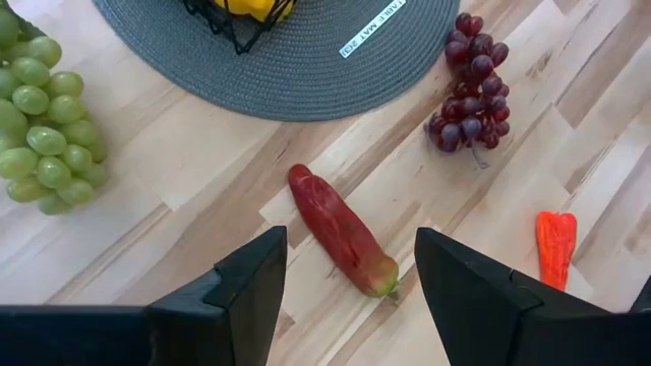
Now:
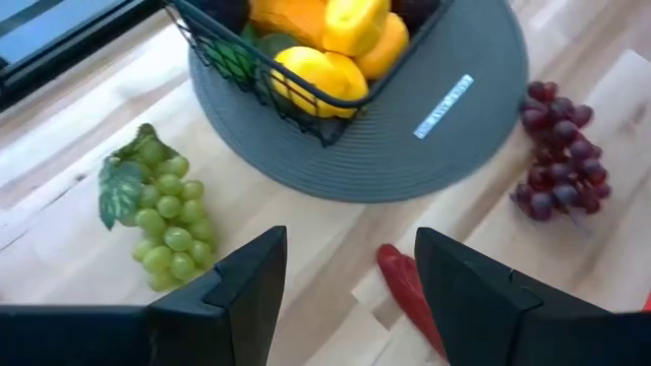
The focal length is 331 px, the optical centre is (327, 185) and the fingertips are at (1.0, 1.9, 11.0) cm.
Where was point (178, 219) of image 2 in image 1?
[46, 117]
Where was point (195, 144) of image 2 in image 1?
[74, 32]
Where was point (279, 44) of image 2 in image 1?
out of view
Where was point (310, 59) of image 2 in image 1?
out of view
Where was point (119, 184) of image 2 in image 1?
out of view
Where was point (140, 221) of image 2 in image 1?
out of view
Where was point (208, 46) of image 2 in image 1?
out of view
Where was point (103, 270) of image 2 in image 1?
out of view
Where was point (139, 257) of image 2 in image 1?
out of view
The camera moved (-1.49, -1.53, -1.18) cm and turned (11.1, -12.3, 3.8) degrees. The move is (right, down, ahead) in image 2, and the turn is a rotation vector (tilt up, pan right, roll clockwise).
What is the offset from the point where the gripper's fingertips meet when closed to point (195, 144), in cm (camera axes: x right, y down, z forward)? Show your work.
Match in image 1: (74, 32)
Lens distortion: small, but the point shifts too little to triangulate reliably
Depth by eye ≈ 31.9 cm
Right of the camera = (x - centre x) · depth / focal length = (195 - 327) · 31.9 / 331 = -12.7 cm
Down from the camera = (y - centre y) · depth / focal length = (144 - 185) · 31.9 / 331 = -4.0 cm
Offset = (right, down, depth) - fingertips = (-12.7, -4.0, 31.9) - (1.0, 1.9, 11.0) = (-13.7, -5.9, 20.9) cm
Between the fingers? no
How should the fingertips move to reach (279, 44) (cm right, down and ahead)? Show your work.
Match in image 1: out of view, so can't triangulate
Depth by eye ≈ 29.6 cm
Right of the camera ≈ -4.4 cm
Down from the camera ≈ -12.8 cm
Offset = (right, down, depth) - fingertips = (-4.4, -12.8, 29.6) - (1.0, 1.9, 11.0) = (-5.4, -14.7, 18.6) cm
Between the fingers? no
